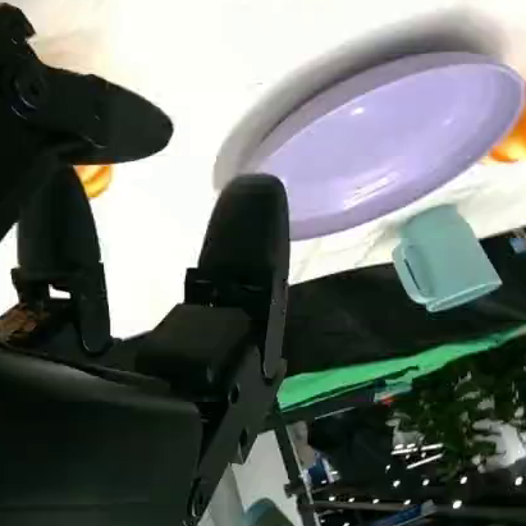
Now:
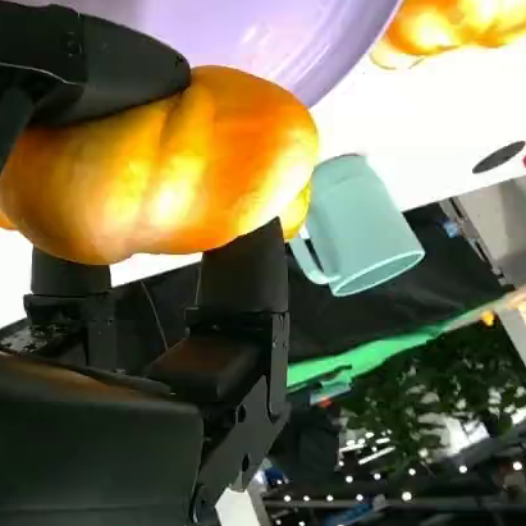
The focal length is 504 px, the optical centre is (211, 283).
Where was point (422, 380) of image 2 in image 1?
[479, 386]
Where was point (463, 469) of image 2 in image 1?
[519, 480]
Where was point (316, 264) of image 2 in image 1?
[417, 287]
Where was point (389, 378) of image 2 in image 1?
[444, 382]
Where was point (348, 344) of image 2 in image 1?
[418, 347]
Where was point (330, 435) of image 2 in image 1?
[384, 436]
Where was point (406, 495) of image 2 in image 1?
[456, 503]
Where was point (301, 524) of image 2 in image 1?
[345, 524]
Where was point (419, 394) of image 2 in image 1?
[474, 400]
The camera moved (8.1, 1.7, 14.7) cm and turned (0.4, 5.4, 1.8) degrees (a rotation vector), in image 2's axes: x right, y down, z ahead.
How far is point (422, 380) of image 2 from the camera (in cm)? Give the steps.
In image 1: (479, 386)
Lens distortion: small
Without the rotation = (479, 386) rotated by (-0.4, -5.4, -1.8) degrees = (424, 378)
Shift in x = 424 − 422 = 2 px, too small to triangulate
Depth by eye ≈ 411.3 cm
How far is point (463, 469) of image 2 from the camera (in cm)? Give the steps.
In image 1: (519, 480)
Lens distortion: small
Without the rotation = (519, 480) rotated by (-0.4, -5.4, -1.8) degrees = (463, 465)
Shift in y = 465 − 469 = -4 px, too small to triangulate
Depth by eye ≈ 424.1 cm
